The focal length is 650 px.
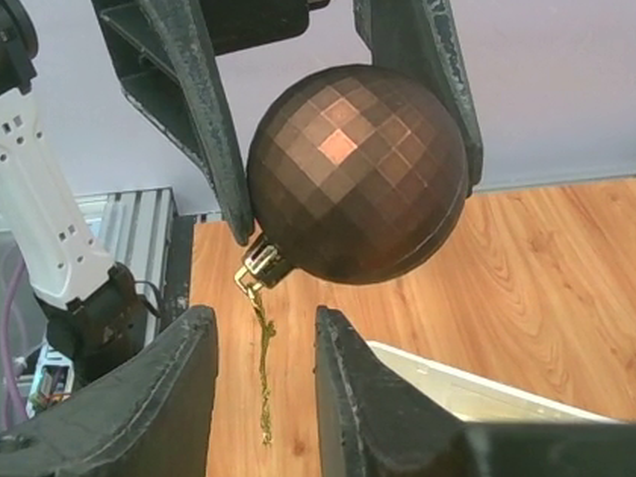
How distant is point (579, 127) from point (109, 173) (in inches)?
25.95

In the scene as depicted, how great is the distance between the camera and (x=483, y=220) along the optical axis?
0.847 m

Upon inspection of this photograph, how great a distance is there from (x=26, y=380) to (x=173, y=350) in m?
0.666

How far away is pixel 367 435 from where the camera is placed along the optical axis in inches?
3.00

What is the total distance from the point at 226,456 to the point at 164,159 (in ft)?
1.438

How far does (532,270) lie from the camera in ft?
2.548

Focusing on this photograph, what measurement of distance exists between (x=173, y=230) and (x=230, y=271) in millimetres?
126

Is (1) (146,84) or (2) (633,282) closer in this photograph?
(1) (146,84)

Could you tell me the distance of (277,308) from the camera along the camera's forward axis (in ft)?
2.469

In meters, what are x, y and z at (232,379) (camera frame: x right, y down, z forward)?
(-0.091, 0.149, 0.684)

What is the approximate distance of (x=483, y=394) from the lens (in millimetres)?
602

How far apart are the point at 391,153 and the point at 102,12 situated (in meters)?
0.100

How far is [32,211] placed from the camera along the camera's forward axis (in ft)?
1.699

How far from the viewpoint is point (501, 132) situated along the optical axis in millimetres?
915

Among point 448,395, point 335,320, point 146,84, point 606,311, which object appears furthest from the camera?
point 606,311

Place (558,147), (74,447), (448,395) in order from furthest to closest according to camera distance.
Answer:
(558,147), (448,395), (74,447)

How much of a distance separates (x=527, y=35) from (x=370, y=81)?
76.7cm

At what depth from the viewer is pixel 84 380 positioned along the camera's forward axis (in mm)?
651

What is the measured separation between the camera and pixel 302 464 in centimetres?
60.9

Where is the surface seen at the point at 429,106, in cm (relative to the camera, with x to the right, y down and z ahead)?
(2.2, -2.6, 13.1)

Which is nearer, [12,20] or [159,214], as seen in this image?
[12,20]

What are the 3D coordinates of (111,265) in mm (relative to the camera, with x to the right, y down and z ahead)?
(-195, 26, 602)

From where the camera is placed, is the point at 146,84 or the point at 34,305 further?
the point at 34,305
